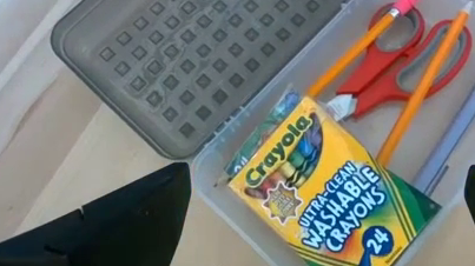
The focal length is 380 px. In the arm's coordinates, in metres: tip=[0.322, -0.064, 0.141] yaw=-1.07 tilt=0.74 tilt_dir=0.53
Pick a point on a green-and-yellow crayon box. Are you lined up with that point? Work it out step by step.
Green-and-yellow crayon box: pixel (348, 213)
Going straight down, the gripper lands at: (317, 229)
Offset right in the picture ≈ 0.016 m
Offset up in the picture ≈ 0.007 m
Picture right, in the arm's axes = (cos(yaw), sin(yaw)) = (cos(-1.07), sin(-1.07)) = (0.480, -0.877)
Picture up, in the arm's axes = (-sin(yaw), cos(yaw)) = (0.877, 0.480)
Move = offset right · picture right + offset up · picture up = 0.016 · (0.480, -0.877) + 0.007 · (0.877, 0.480) = (0.014, -0.011) m
New position = tip + move = (0.322, -0.064) + (0.014, -0.011) = (0.336, -0.075) m
Distance to move = √(0.014² + (-0.011)²) = 0.018 m
Lined up (within 0.02 m)? 0.018 < 0.02, so yes
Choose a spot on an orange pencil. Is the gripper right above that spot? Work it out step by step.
Orange pencil: pixel (413, 105)
Going straight down, the gripper lands at: (317, 229)
Offset right in the picture ≈ 0.063 m
Offset up in the picture ≈ 0.078 m
Picture right, in the arm's axes = (cos(yaw), sin(yaw)) = (cos(-1.07), sin(-1.07)) = (0.480, -0.877)
Picture up, in the arm's axes = (-sin(yaw), cos(yaw)) = (0.877, 0.480)
Move = offset right · picture right + offset up · picture up = 0.063 · (0.480, -0.877) + 0.078 · (0.877, 0.480) = (0.099, -0.018) m
New position = tip + move = (0.322, -0.064) + (0.099, -0.018) = (0.421, -0.082) m
Distance to move = √(0.099² + (-0.018)²) = 0.101 m
Lined up (within 0.02 m)? 0.101 ≥ 0.02, so no
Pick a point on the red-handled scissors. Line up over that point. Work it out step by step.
Red-handled scissors: pixel (371, 87)
Going straight down, the gripper lands at: (317, 229)
Offset right in the picture ≈ 0.042 m
Offset up in the picture ≈ 0.100 m
Picture right, in the arm's axes = (cos(yaw), sin(yaw)) = (cos(-1.07), sin(-1.07)) = (0.480, -0.877)
Picture up, in the arm's axes = (-sin(yaw), cos(yaw)) = (0.877, 0.480)
Move = offset right · picture right + offset up · picture up = 0.042 · (0.480, -0.877) + 0.100 · (0.877, 0.480) = (0.108, 0.011) m
New position = tip + move = (0.322, -0.064) + (0.108, 0.011) = (0.430, -0.053) m
Distance to move = √(0.108² + 0.011²) = 0.109 m
Lined up to begin with (within 0.02 m)? 0.109 ≥ 0.02, so no
